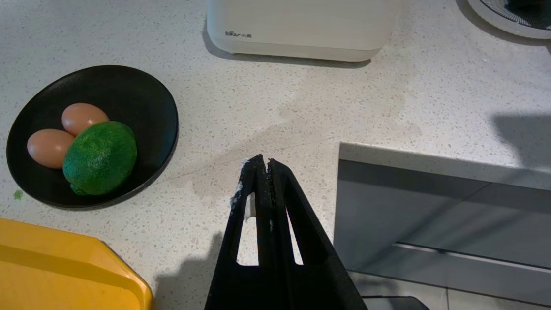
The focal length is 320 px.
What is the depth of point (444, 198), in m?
0.51
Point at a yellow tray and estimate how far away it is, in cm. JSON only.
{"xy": [40, 281], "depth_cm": 32.7}
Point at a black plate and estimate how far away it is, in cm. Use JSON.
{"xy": [116, 87], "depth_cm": 42.9}
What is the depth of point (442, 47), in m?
0.46
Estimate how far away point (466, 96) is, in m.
0.42
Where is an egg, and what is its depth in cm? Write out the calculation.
Pixel: (81, 114)
Edge pixels: (63, 125), (98, 108)
Apparent size = sqrt((98 - 63)^2 + (125 - 108)^2) = 39 px
Physical size: about 4.4 cm
Depth = focal length * physical size / apparent size = 320 * 4.4 / 39 = 36.1 cm
